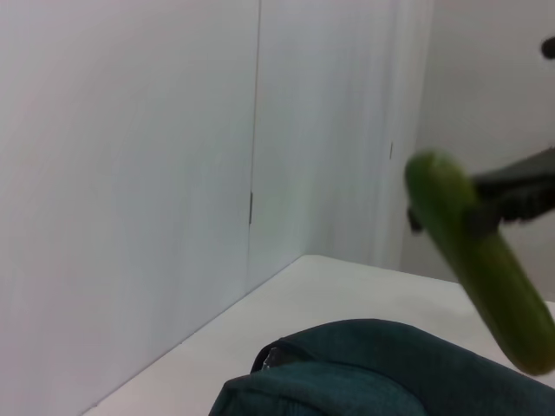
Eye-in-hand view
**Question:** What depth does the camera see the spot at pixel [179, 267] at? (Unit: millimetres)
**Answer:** Around 560 mm.

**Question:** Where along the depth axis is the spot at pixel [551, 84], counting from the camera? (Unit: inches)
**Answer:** Around 59 in.

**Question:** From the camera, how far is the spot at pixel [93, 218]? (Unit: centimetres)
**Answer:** Around 43 cm.

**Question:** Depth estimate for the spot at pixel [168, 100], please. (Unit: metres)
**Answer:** Around 0.49 m.

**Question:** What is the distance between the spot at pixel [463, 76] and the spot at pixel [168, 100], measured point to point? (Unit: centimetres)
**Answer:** Around 132 cm.

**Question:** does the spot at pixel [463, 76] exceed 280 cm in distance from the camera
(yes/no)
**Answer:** No.

